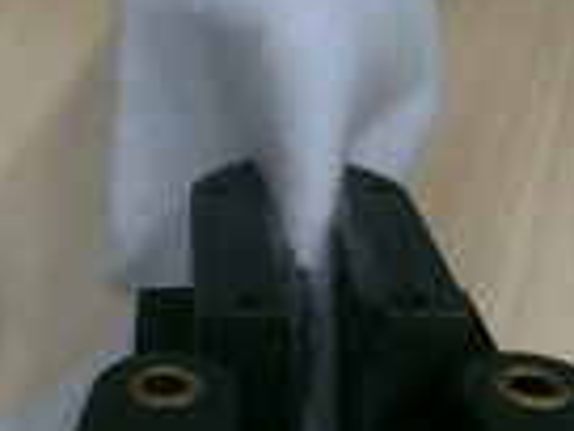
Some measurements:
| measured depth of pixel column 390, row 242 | 91 mm. |
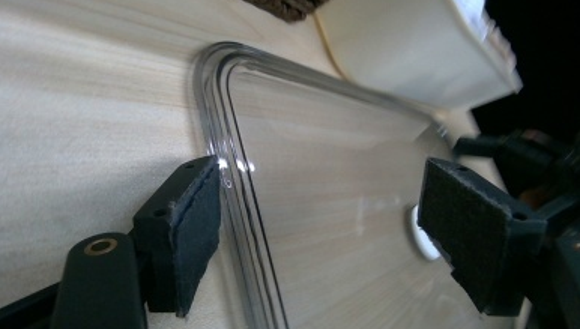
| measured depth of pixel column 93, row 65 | 98 mm. |
